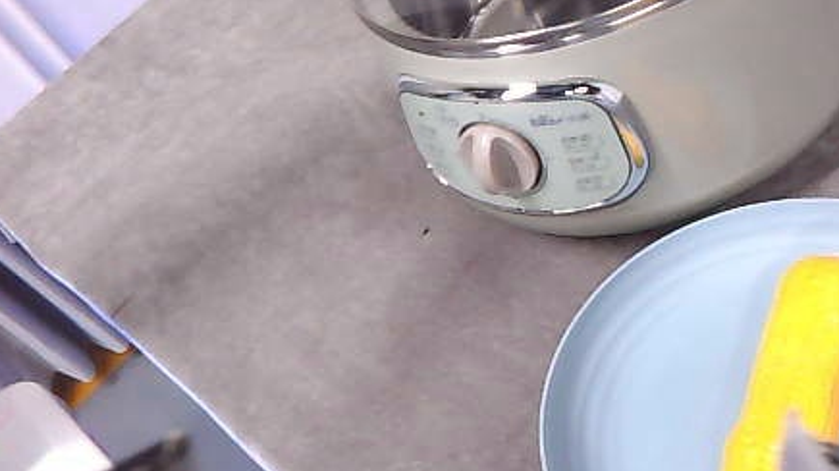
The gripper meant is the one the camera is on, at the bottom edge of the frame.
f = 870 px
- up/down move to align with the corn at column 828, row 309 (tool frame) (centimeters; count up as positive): -5.5
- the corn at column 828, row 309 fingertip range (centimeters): 23.5
